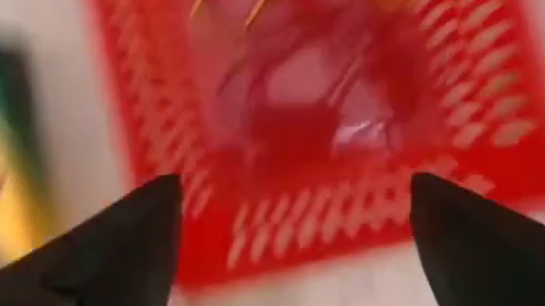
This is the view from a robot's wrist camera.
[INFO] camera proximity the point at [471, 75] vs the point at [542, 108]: point at [542, 108]
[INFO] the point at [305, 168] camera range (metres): 0.182
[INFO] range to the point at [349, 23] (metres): 0.180
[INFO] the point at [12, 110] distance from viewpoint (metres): 0.166
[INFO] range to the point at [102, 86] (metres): 0.187
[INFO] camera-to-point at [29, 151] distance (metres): 0.173
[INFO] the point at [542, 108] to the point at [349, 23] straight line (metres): 0.075
